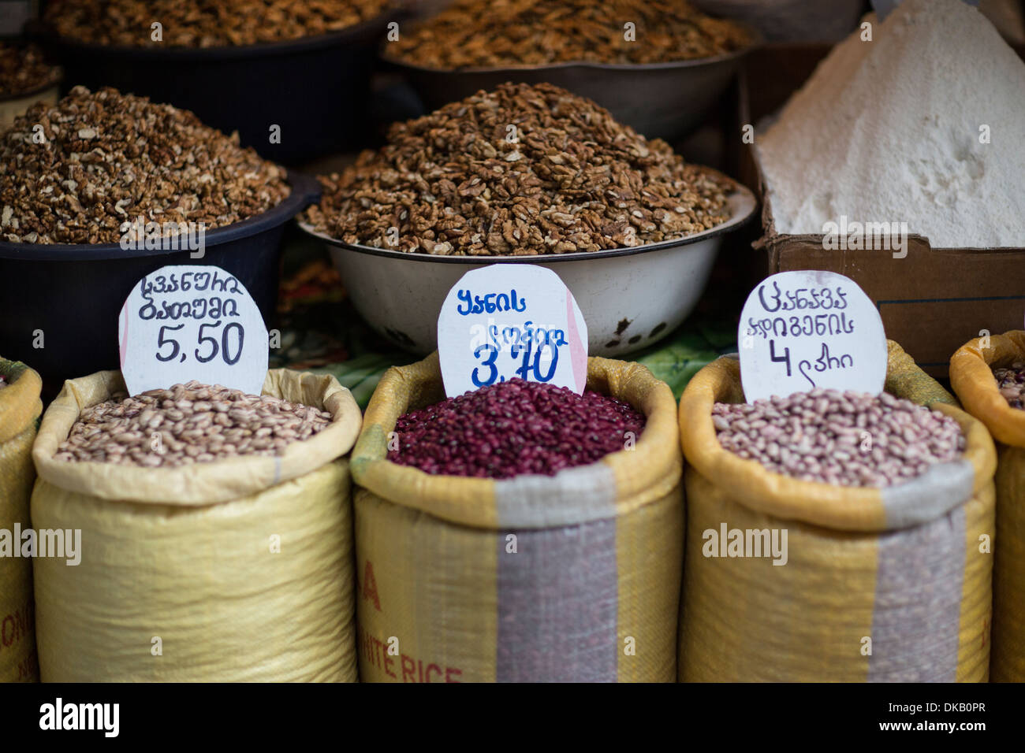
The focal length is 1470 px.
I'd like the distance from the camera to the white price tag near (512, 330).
1.65 m
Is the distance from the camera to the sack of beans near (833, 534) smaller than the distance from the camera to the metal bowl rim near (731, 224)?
yes
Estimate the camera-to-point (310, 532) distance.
1.54 m
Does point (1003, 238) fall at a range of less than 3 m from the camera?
yes
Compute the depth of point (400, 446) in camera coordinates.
1.57 m
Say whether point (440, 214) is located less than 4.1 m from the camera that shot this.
yes
